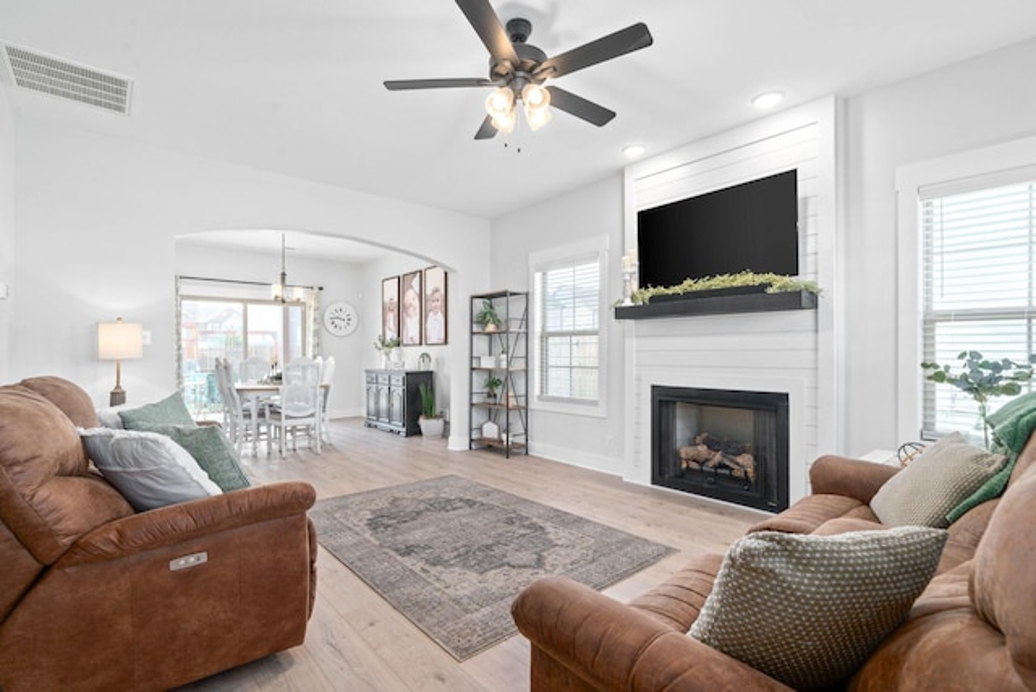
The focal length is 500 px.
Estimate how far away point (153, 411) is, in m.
2.52
